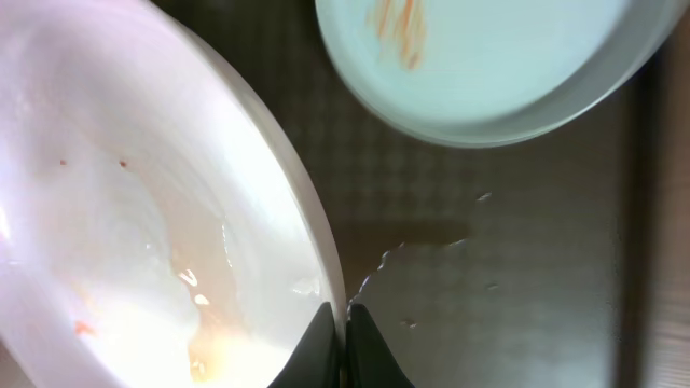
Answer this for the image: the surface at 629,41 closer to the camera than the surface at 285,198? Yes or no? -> no
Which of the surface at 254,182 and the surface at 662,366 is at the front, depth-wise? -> the surface at 254,182
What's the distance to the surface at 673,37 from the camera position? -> About 19.6 centimetres.
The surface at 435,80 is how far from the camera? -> Roughly 22.0 centimetres from the viewpoint.
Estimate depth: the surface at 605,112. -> Roughly 20.2 centimetres from the viewpoint.
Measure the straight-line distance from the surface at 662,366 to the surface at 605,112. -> It's about 14.7 centimetres.
